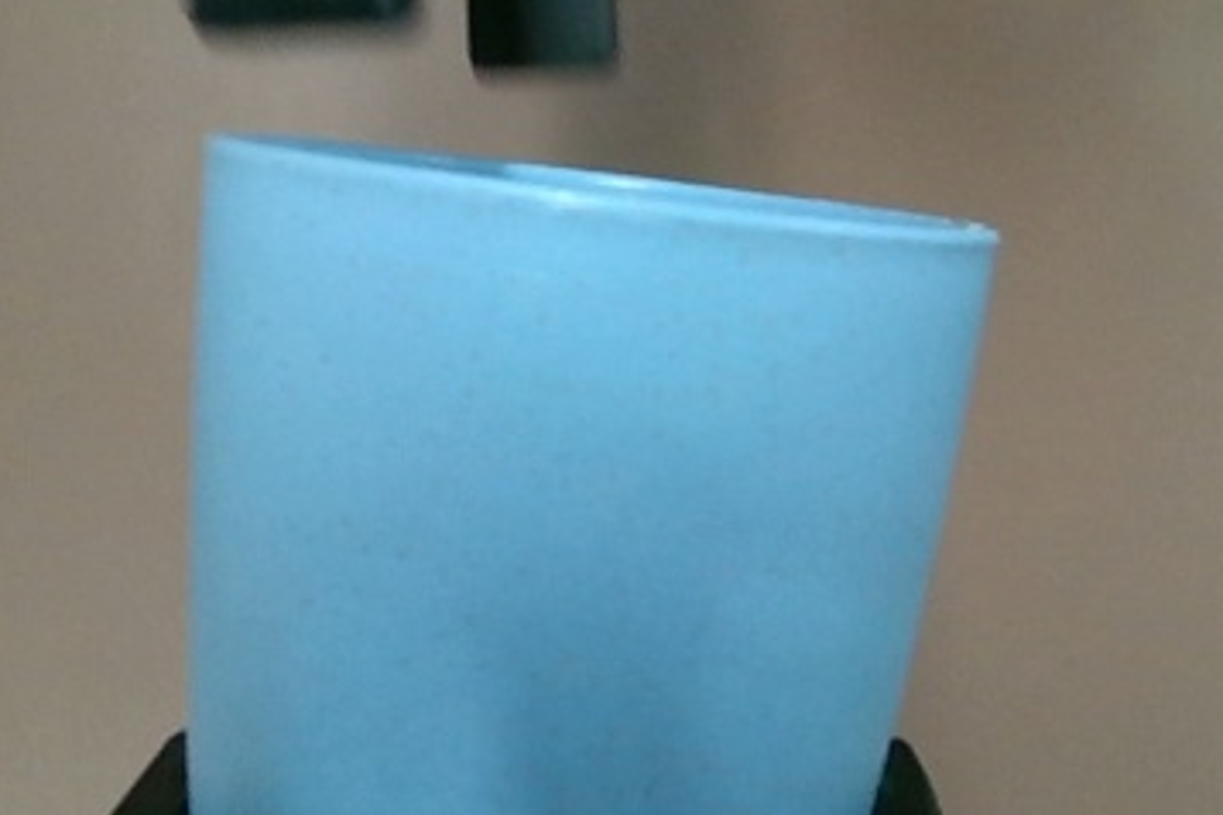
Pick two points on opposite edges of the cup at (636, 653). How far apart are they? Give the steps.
Actual span ≈ 6.3 cm
Edges: (191, 607), (903, 682)
Apparent span = √((903 - 191)² + (682 - 607)²) = 716 px
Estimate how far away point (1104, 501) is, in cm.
52.3
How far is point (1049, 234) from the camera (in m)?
0.590
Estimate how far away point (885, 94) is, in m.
0.622
